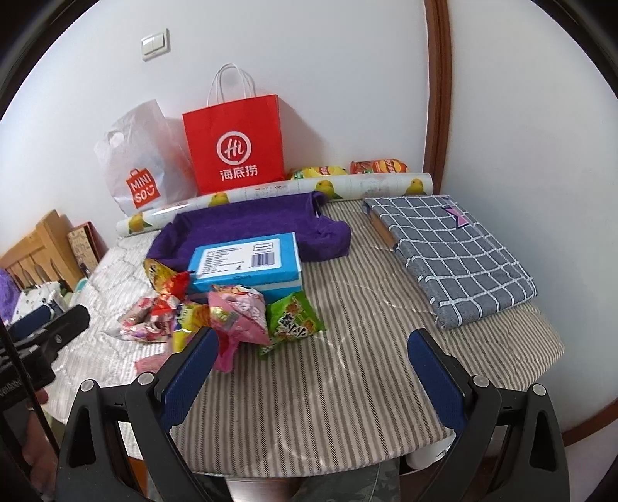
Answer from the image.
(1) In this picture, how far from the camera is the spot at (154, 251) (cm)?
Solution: Relative to the camera, the spot at (154, 251) sits at a depth of 37.1 centimetres.
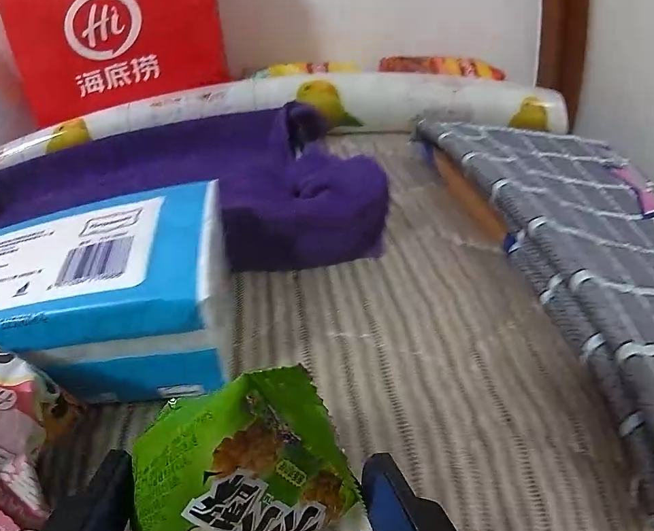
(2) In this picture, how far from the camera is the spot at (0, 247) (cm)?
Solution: Relative to the camera, the spot at (0, 247) sits at a depth of 15.9 centimetres.
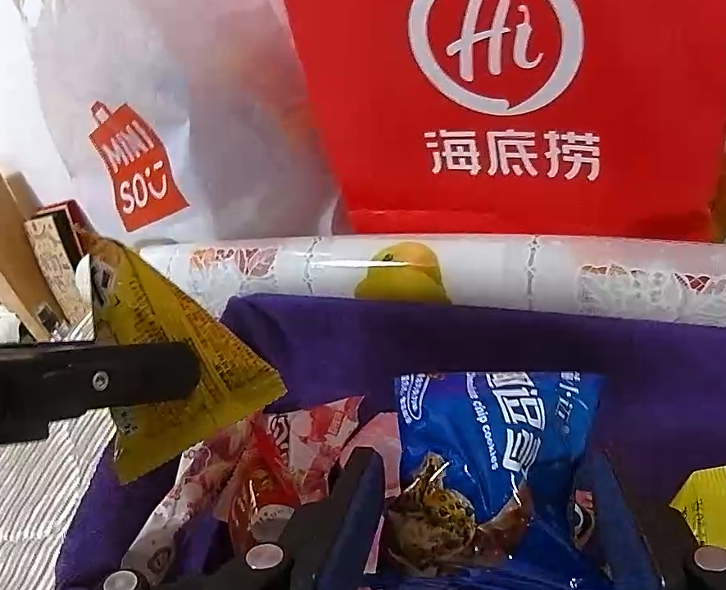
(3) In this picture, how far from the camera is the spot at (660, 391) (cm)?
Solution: Relative to the camera, the spot at (660, 391) sits at a depth of 19.9 centimetres.
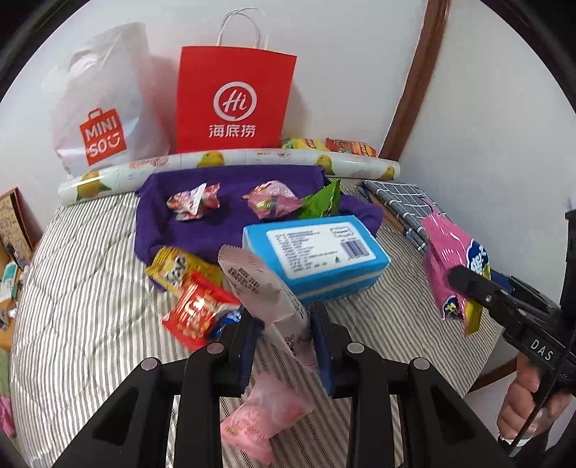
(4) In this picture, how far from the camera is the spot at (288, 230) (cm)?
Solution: Relative to the camera, the spot at (288, 230) sits at a depth of 23.9 centimetres.
